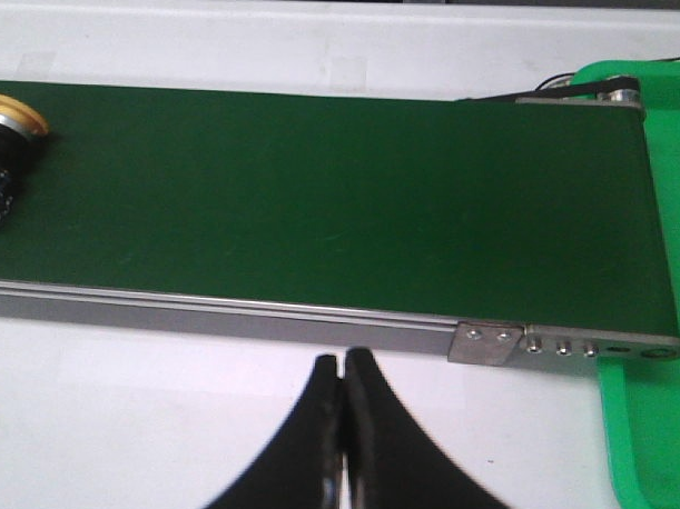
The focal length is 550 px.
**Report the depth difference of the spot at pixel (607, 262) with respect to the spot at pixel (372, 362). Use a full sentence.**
How much farther the spot at pixel (607, 262) is than the spot at pixel (372, 362) from the camera: 19.0 cm.

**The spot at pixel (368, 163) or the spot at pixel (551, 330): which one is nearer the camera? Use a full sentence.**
The nearer to the camera, of the spot at pixel (368, 163) and the spot at pixel (551, 330), is the spot at pixel (551, 330).

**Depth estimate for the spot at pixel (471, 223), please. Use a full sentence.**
The spot at pixel (471, 223) has a depth from the camera of 31.3 cm.

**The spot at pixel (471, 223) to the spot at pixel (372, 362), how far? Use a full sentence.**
The spot at pixel (372, 362) lies at a distance from the spot at pixel (471, 223) of about 22.1 cm.

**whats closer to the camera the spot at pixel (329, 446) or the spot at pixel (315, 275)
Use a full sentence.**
Out of the spot at pixel (329, 446) and the spot at pixel (315, 275), closest to the camera is the spot at pixel (329, 446).

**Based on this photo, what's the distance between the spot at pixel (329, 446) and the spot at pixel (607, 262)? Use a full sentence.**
A string stretched from the spot at pixel (329, 446) to the spot at pixel (607, 262) would measure 26.2 cm.

